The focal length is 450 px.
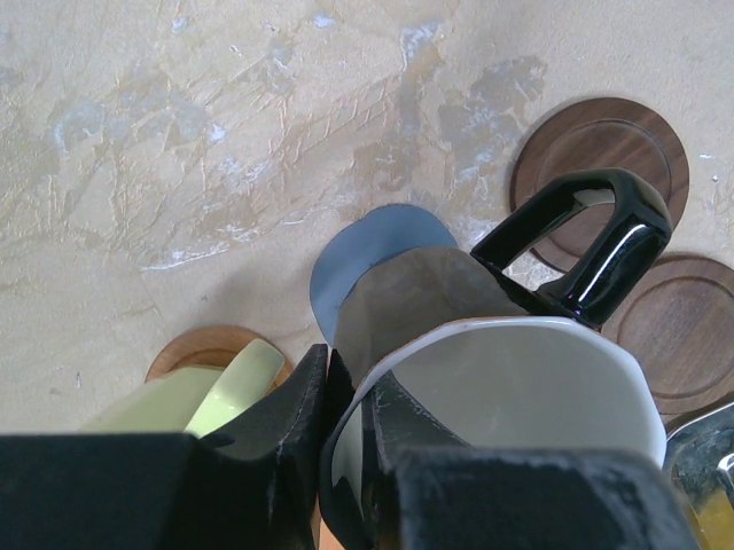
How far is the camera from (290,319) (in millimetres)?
246

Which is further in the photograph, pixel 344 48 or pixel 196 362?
pixel 196 362

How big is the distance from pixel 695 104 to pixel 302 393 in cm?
24.5

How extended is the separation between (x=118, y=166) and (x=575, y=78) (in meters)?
0.238

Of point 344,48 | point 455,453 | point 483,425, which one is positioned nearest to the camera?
point 455,453

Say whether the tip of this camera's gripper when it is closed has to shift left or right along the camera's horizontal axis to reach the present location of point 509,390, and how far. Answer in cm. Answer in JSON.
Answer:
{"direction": "right", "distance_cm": 5.2}

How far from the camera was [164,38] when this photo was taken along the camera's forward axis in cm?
21.9

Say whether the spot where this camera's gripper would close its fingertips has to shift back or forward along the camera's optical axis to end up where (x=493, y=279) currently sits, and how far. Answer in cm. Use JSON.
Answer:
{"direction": "back", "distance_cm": 2.4}

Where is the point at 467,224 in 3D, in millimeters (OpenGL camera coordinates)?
(50, 29, -235)

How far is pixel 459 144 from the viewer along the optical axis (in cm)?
22.7

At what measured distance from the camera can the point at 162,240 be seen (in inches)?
9.37

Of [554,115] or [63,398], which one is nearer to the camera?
[554,115]

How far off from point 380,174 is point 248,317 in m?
0.106

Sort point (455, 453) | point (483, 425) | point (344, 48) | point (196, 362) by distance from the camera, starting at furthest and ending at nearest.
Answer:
point (196, 362)
point (344, 48)
point (483, 425)
point (455, 453)

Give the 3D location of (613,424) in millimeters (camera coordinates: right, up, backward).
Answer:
(62, -37, -114)

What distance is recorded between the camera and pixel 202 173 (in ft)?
0.759

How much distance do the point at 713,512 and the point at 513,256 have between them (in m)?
0.254

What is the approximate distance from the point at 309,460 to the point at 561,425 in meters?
0.088

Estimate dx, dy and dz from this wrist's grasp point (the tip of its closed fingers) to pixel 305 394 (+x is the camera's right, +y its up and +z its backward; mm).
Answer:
(-6, 0, 51)

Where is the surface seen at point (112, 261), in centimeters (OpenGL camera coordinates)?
(-14.1, 0.9, -24.1)

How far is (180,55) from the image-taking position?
220 mm

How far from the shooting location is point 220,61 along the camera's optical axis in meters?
0.221

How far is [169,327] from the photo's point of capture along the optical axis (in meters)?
0.247

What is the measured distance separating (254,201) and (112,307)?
0.329ft

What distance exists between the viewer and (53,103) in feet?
0.738

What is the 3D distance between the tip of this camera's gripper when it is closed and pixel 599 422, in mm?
76
